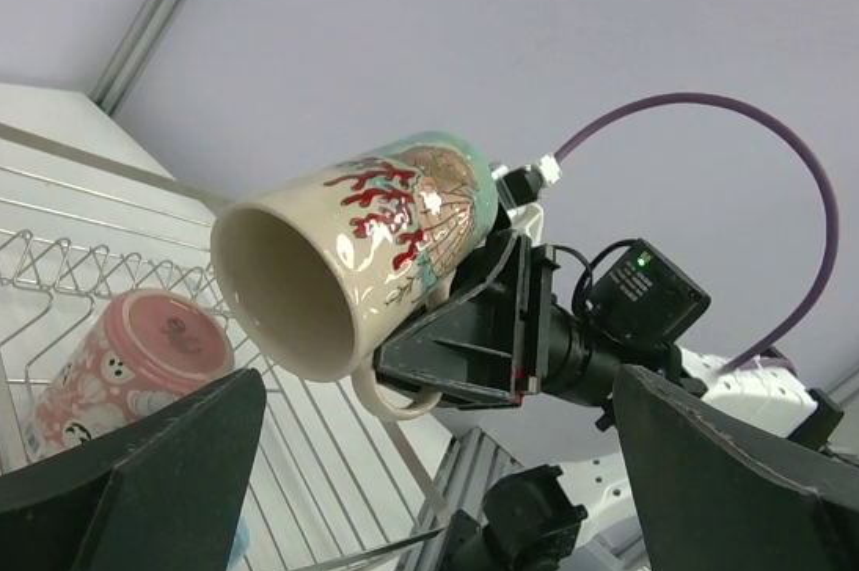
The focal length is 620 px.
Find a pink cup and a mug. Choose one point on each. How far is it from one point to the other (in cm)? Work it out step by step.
Pink cup: pixel (153, 349), depth ≈ 35.8 cm
Mug: pixel (303, 301), depth ≈ 29.9 cm
Gap in the image plane ≈ 10.5 cm
Depth gap = 35.8 − 29.9 = 5.9 cm
Total distance = √(gap in the image plane² + depth gap²) = √(10.5² + 5.9²) = 12.0 cm
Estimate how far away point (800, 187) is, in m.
0.738
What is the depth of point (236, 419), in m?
0.131
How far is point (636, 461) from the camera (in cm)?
13.2
